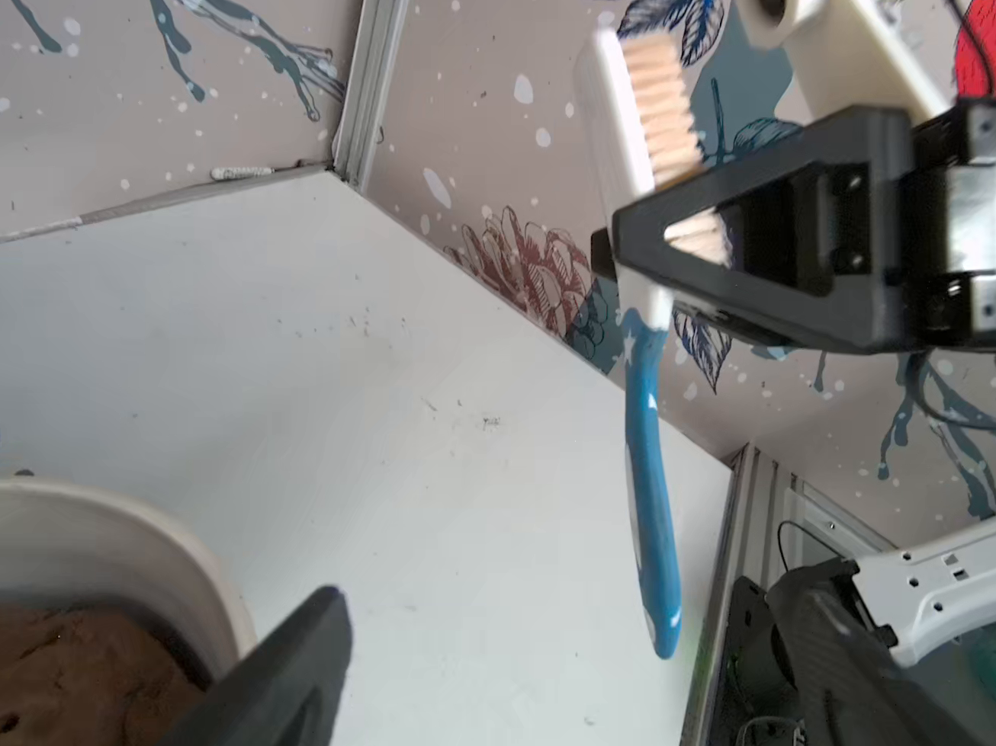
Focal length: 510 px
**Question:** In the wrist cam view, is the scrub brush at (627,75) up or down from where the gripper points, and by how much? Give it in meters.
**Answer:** 0.080 m up.

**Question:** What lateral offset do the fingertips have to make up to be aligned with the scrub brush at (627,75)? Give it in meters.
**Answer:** 0.016 m right.

